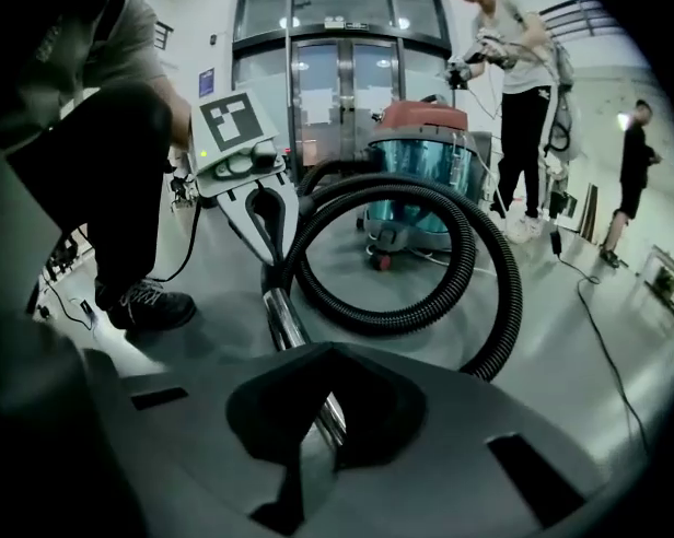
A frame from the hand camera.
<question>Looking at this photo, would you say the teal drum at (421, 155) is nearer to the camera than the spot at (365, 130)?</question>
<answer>yes</answer>
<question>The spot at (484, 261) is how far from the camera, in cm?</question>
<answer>44.7 cm</answer>
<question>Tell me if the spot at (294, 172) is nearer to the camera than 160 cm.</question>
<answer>no</answer>
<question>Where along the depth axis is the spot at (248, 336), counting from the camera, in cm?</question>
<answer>28.0 cm</answer>
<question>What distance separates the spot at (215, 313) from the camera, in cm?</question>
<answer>32.1 cm</answer>
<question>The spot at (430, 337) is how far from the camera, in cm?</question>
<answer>26.8 cm</answer>
